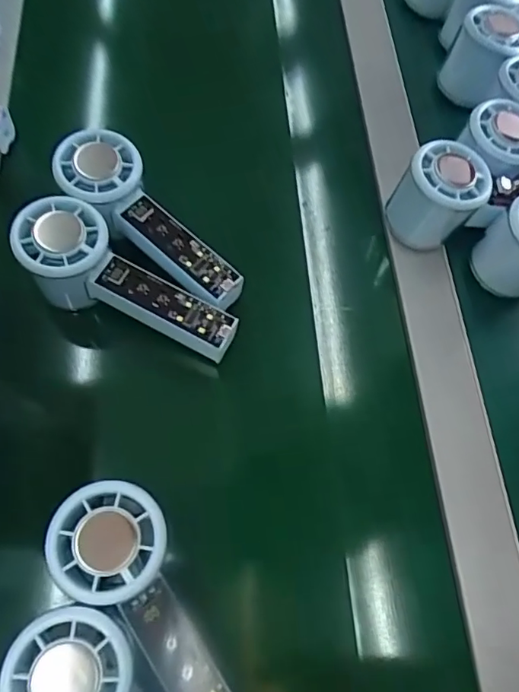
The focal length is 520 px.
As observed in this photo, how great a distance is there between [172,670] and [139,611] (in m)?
0.03

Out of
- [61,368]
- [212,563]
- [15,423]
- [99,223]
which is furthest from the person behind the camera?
[212,563]

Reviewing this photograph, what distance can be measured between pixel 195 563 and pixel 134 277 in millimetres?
457

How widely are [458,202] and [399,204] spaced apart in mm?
47

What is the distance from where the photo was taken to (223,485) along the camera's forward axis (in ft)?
2.23

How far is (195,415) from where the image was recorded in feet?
2.20

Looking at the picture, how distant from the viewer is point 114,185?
353 millimetres

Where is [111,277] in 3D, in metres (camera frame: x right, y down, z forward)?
(-0.096, -0.045, 0.340)

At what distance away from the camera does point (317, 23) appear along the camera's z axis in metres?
0.71

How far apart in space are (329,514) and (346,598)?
4.22 inches

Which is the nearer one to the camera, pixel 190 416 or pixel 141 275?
pixel 141 275

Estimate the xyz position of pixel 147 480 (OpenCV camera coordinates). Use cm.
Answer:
(-14.2, 17.1, 66.3)

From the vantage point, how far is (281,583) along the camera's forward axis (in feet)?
2.21

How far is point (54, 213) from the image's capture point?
32.9cm

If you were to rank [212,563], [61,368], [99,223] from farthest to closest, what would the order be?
[212,563], [61,368], [99,223]

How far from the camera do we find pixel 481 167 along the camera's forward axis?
0.36 m

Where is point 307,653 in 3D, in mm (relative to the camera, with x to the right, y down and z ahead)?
(59, 383, 651)

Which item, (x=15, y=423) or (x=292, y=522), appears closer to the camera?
(x=15, y=423)

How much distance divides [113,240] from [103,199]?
0.05 meters

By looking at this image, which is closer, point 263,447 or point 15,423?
point 15,423

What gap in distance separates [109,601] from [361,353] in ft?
1.40

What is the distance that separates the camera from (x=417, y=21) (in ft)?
1.68

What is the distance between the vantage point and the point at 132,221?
359mm
